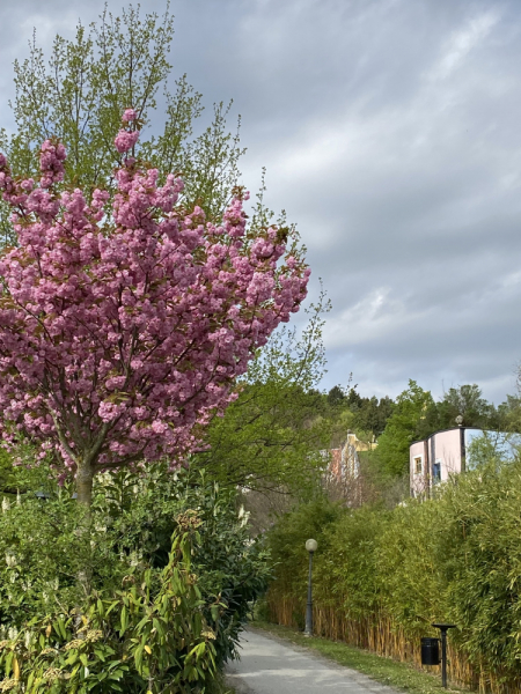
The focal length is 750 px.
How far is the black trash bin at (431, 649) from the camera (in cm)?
976.6
